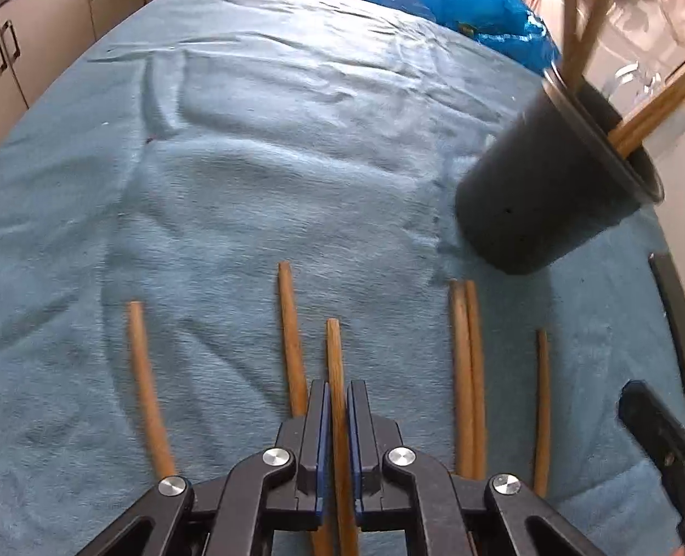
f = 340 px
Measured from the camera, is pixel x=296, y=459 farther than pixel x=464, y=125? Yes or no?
no
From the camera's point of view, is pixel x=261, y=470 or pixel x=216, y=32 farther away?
pixel x=216, y=32
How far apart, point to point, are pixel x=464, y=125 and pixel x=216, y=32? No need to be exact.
23 cm
